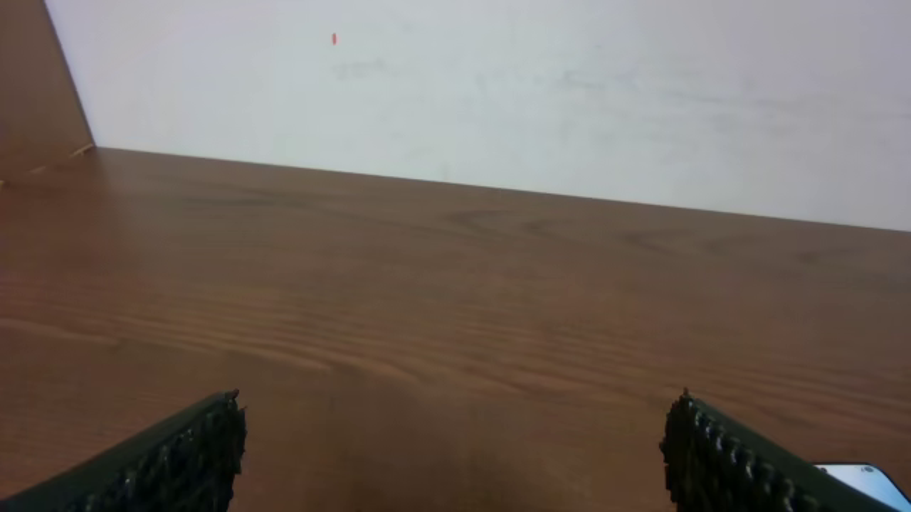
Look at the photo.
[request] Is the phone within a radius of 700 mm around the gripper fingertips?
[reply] Yes
